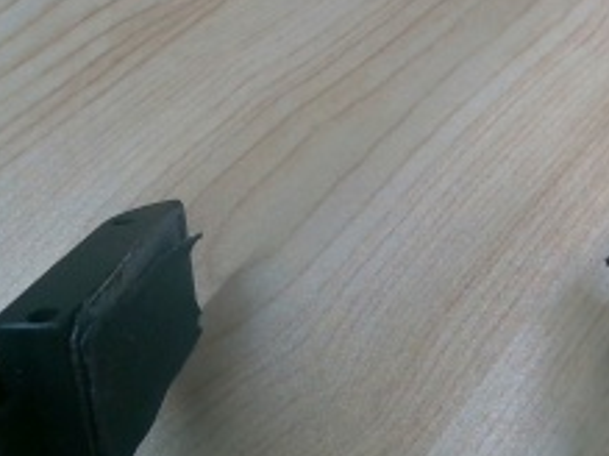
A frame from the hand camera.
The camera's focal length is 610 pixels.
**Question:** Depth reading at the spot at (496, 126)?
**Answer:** 12 cm.

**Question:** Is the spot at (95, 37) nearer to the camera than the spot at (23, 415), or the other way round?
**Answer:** The spot at (23, 415).

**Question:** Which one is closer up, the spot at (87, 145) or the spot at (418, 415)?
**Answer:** The spot at (418, 415).

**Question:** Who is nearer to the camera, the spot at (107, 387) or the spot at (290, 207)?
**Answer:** The spot at (107, 387).

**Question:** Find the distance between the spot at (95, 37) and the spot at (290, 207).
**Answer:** 6 cm.

